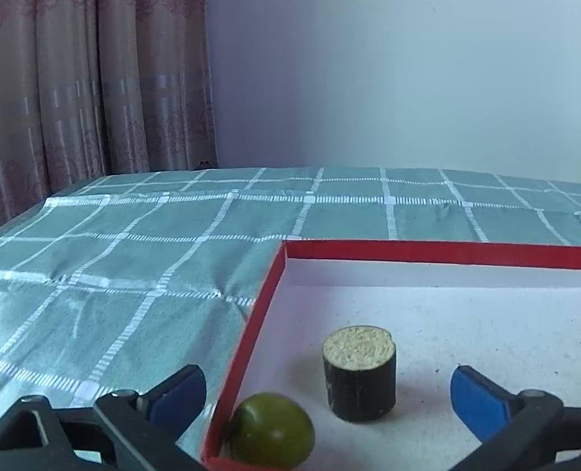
[request] Point to the shallow red-rimmed tray, then give the depth in centimetres.
[reply] (472, 334), 23.2 centimeters
[request] Depth reading at the green fruit?
[reply] 14.6 centimeters.
[request] Give the pixel coordinates of the teal checked tablecloth.
[reply] (116, 250)
[request] Range to the surface at (118, 219)?
[reply] 45.7 centimeters.
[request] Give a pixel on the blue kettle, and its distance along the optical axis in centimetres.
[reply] No blue kettle visible.
[request] Tell me the distance from the viewpoint to the surface at (181, 22).
[reply] 112.5 centimeters.
